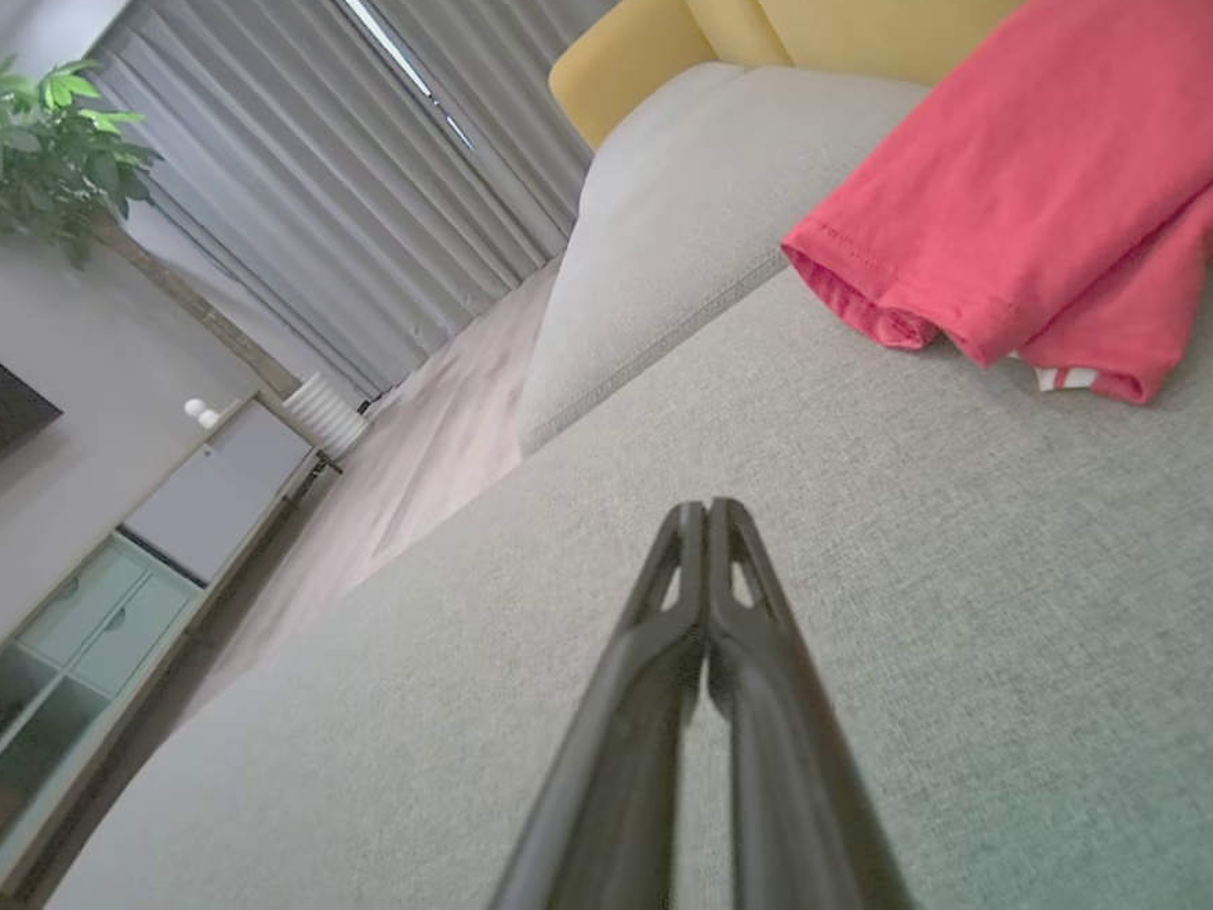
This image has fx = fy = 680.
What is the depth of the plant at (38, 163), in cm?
265.4
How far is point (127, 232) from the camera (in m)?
2.887
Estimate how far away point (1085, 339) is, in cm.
19.4
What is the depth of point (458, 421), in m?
2.335
